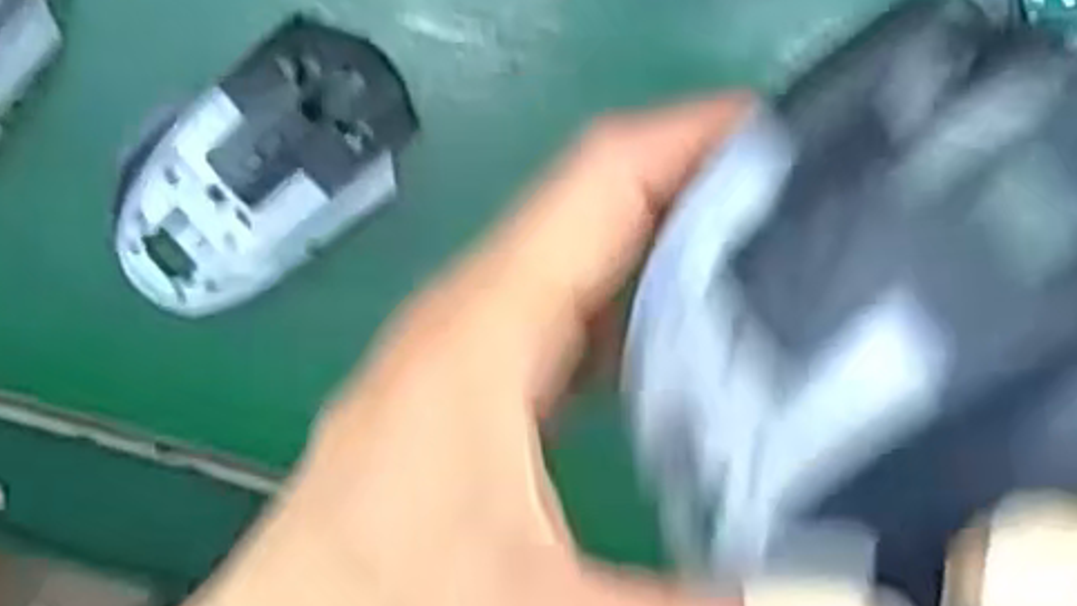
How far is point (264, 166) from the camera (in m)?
0.45
